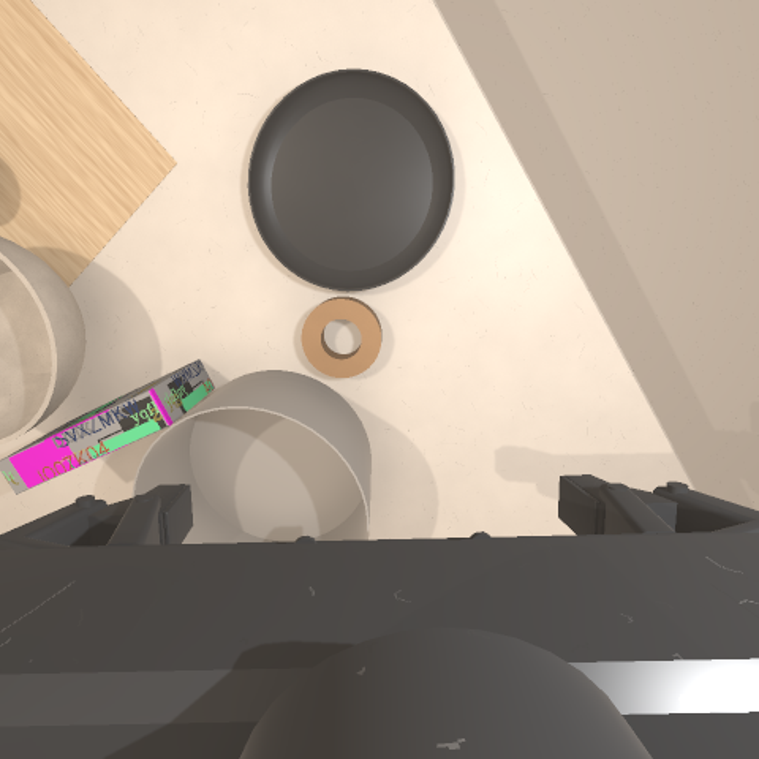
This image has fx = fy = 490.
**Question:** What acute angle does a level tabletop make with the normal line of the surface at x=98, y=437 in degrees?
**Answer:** 90

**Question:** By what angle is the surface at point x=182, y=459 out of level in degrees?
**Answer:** 87

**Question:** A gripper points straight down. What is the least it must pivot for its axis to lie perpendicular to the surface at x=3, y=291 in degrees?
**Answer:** 0

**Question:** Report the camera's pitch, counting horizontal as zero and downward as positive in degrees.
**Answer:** 74

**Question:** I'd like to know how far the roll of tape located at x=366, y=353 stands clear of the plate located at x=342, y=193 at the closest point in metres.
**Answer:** 0.006

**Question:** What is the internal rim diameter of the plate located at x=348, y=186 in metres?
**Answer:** 0.146

